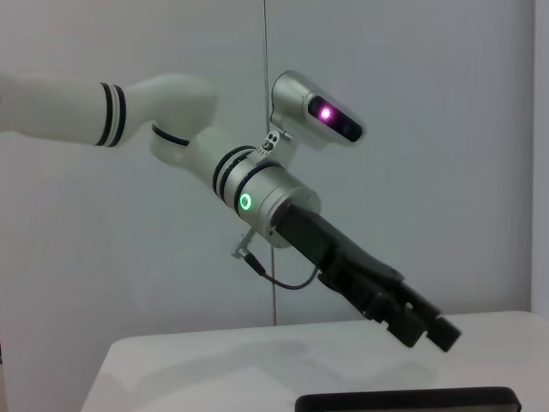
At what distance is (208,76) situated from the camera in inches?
29.42

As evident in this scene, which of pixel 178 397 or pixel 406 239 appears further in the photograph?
pixel 406 239

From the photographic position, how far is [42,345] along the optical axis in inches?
30.84

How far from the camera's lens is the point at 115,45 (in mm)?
729

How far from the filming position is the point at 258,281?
31.38 inches

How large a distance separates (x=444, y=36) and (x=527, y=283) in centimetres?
38.0

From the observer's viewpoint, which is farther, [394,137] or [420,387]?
[394,137]

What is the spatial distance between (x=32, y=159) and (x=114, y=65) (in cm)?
16.0

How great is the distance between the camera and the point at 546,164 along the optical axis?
0.799 metres

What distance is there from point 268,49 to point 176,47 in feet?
0.385

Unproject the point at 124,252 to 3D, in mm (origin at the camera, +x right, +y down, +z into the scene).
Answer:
(-200, 62, 770)

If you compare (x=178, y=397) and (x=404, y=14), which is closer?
(x=178, y=397)

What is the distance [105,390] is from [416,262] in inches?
17.98

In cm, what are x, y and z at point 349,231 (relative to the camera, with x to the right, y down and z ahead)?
(10.5, 3.5, 80.9)

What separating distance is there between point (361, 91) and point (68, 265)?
45.5 cm

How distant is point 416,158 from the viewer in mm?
808

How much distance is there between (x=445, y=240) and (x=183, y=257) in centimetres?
37.3

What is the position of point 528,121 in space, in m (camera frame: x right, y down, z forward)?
(0.359, -0.119, 0.827)

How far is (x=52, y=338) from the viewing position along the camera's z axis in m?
0.782

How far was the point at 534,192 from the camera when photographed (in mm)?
829

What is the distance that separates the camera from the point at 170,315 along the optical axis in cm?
79.0
